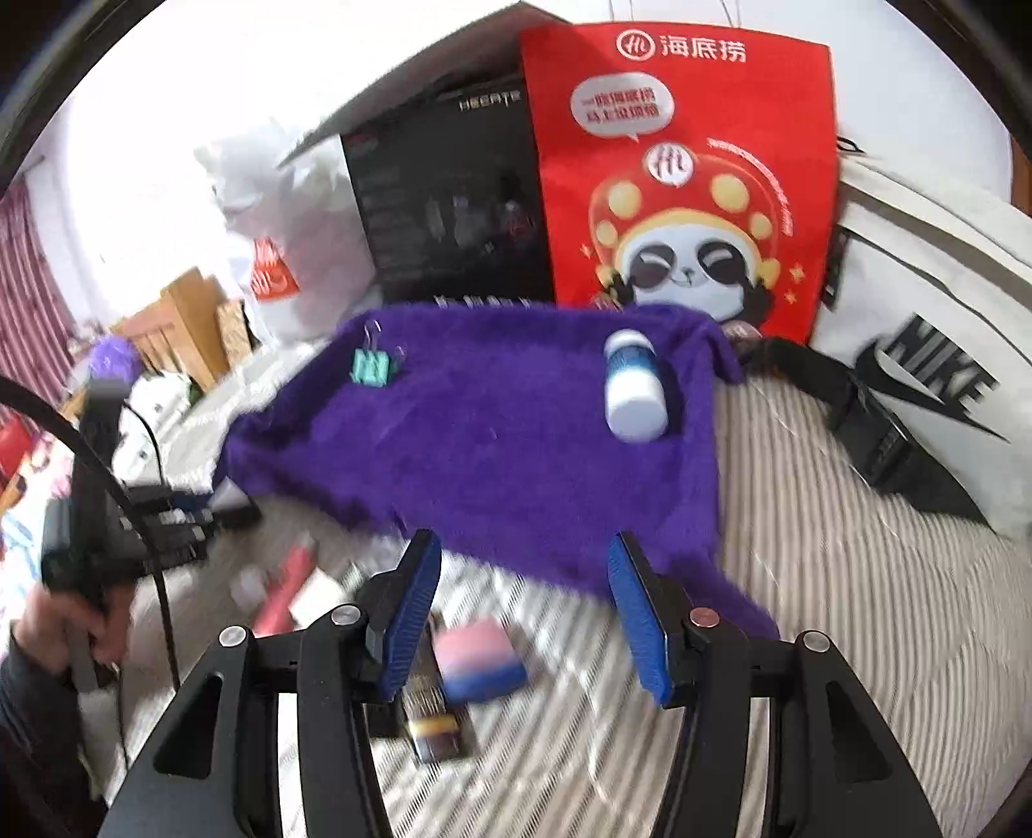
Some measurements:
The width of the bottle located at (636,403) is 1.4 in.
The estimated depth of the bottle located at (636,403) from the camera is 8.7 in.
